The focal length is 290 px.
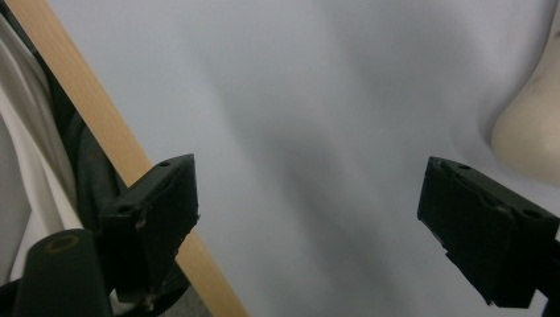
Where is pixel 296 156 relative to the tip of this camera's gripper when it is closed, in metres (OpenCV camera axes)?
(0.000, -0.007, 0.040)

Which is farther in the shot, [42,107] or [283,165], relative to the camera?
[42,107]

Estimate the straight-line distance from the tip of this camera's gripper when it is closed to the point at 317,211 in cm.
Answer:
5.0

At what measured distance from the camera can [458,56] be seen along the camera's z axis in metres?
0.139

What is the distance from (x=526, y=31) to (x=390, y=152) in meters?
0.083

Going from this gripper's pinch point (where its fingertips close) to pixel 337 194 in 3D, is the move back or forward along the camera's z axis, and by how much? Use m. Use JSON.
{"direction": "forward", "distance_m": 0.041}

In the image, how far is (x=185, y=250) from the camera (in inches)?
6.68

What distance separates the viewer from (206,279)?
0.171 m

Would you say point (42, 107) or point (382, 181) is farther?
point (42, 107)

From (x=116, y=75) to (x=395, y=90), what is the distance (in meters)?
0.147

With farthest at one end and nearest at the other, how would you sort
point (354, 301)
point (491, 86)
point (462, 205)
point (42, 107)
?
point (42, 107) > point (354, 301) > point (491, 86) > point (462, 205)

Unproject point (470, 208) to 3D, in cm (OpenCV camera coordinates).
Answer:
(4.7, 1.2, 7.0)

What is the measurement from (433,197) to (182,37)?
138 millimetres

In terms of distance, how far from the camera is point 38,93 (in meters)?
0.203

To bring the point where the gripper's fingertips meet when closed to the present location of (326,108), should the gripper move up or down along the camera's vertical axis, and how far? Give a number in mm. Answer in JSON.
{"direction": "up", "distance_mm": 32}

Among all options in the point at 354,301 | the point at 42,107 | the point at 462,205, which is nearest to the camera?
the point at 462,205

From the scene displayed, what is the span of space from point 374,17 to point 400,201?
0.307 feet

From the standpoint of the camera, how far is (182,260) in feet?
0.561

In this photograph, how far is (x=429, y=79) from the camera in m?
0.141

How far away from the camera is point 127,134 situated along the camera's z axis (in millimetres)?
165

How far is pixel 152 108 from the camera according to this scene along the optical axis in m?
0.156

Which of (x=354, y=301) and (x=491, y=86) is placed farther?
(x=354, y=301)

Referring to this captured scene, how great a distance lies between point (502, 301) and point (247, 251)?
0.120 meters

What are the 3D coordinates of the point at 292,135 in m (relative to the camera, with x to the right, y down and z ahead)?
(0.007, -0.012, 0.151)

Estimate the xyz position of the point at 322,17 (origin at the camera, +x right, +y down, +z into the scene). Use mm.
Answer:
(22, -70, 142)

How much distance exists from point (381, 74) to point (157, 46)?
0.382 feet

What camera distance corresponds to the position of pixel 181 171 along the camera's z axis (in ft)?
0.247
